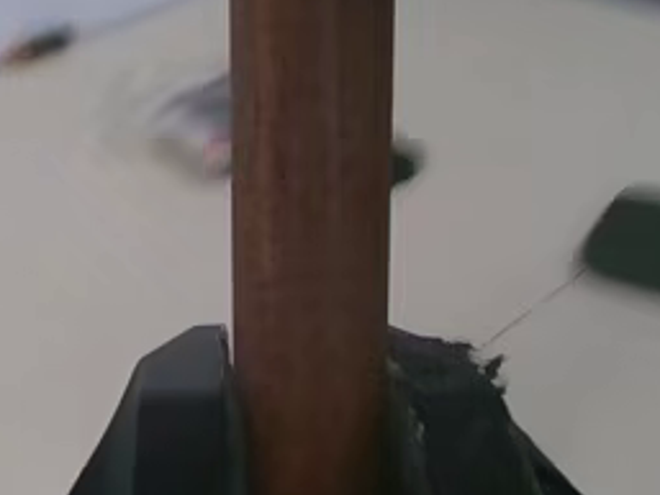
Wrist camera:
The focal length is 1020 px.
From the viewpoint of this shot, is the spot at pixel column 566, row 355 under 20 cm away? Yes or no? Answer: no
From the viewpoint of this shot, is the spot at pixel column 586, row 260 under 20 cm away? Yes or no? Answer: no
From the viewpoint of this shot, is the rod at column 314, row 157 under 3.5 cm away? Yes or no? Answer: no
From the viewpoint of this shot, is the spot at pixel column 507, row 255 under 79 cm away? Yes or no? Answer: yes
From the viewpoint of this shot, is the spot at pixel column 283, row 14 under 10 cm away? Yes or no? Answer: yes
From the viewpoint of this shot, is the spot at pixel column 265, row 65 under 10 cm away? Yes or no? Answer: yes
